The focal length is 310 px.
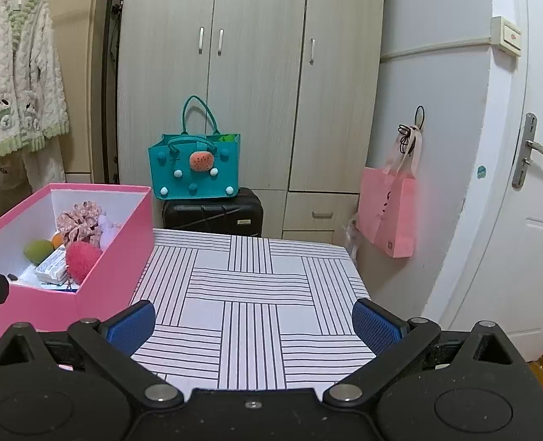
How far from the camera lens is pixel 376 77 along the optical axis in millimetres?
1147

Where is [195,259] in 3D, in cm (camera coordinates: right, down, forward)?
(-12.2, 6.2, 48.8)

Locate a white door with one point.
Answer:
[541, 193]

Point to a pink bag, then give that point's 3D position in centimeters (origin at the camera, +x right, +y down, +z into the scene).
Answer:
[387,210], at (38.7, -3.6, 98.9)

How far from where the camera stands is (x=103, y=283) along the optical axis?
27.5cm

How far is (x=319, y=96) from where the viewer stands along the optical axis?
44.99 inches

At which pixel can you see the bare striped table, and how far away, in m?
(249,285), 0.443 m

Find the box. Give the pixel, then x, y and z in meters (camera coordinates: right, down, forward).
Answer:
[106,281], at (-0.168, 0.062, 0.283)

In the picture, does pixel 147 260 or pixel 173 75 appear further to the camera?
pixel 173 75

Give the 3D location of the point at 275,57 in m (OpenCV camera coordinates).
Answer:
(0.020, -0.605, 1.047)

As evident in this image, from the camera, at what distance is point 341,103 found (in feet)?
3.845

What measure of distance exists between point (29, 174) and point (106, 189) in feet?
2.988

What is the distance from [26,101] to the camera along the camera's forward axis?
78.6cm

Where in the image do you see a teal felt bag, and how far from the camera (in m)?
(192, 165), 0.944 m

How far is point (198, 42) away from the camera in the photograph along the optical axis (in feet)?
3.180

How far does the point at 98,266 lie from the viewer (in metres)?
0.265

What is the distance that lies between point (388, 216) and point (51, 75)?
4.293 ft

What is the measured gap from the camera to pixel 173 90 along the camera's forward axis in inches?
40.37

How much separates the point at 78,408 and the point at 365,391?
61 mm

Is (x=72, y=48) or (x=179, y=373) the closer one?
(x=179, y=373)

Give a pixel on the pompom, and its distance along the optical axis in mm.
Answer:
[81,260], 346 mm

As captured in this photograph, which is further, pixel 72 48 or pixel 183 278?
pixel 72 48

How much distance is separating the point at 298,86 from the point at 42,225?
0.992 meters
